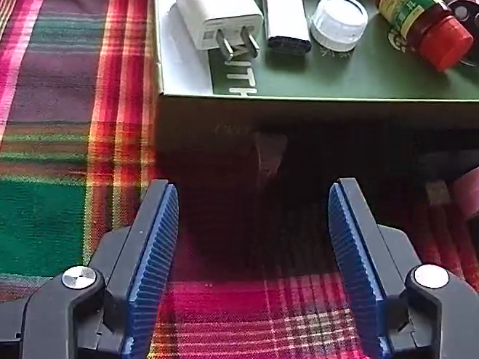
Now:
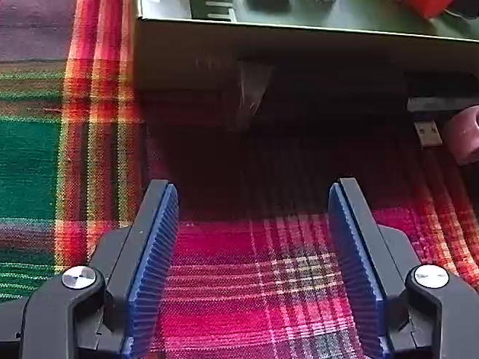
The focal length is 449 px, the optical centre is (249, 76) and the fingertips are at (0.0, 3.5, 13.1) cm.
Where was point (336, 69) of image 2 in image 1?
[350, 135]
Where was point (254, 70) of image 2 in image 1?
[270, 138]
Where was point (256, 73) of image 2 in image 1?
[272, 140]
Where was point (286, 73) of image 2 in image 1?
[302, 135]
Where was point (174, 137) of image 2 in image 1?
[193, 201]
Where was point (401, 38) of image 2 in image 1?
[414, 103]
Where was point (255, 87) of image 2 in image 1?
[272, 153]
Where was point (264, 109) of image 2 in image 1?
[281, 173]
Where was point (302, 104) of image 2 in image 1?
[316, 166]
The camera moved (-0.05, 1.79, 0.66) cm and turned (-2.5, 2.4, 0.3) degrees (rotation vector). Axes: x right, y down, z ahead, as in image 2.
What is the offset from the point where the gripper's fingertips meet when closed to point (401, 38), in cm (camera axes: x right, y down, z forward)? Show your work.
Same point in image 1: (414, 103)
Lens distortion: too large to triangulate
Depth by eye ≈ 16.8 cm
Right of the camera ≈ 5.9 cm
Down from the camera ≈ -1.5 cm
From the fingertips = (right, down, depth) − fingertips = (5.9, -1.5, 16.8) − (0.0, 3.5, 13.1) = (5.9, -5.0, 3.7) cm
If I closed now, would that point be between the fingertips? no
